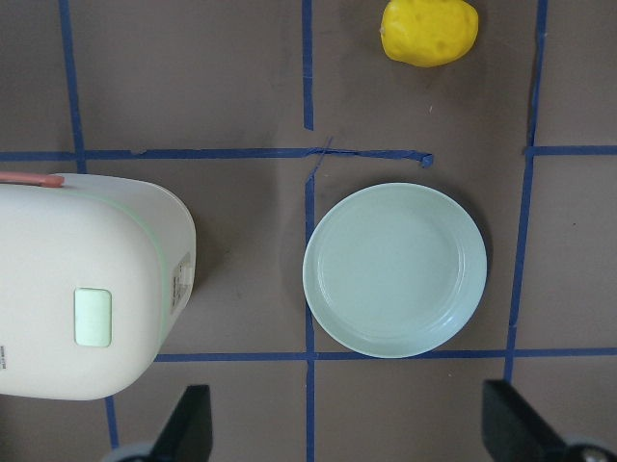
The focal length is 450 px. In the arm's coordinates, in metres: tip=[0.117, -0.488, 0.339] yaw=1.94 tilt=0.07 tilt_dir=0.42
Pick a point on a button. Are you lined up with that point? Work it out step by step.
Button: pixel (93, 302)
Spot straight below the gripper: (321, 235)
Gap right in the image: about -0.168 m
Gap up in the image: about -0.015 m
Image right, in the arm's axes = (cos(yaw), sin(yaw)) = (cos(1.94), sin(1.94)) = (-0.361, 0.933)
Image up, in the arm's axes = (-sin(yaw), cos(yaw)) = (-0.933, -0.361)
Move = gap right * image right + gap up * image up = -0.168 * (-0.361, 0.933) + (-0.015) * (-0.933, -0.361) = (0.075, -0.151) m
Target = tip + move = (0.117, -0.488) + (0.075, -0.151) = (0.192, -0.639) m
Distance to move = sqrt(0.075^2 + (-0.151)^2) = 0.169 m
Lined up (within 0.02 m)? 0.169 >= 0.02, so no
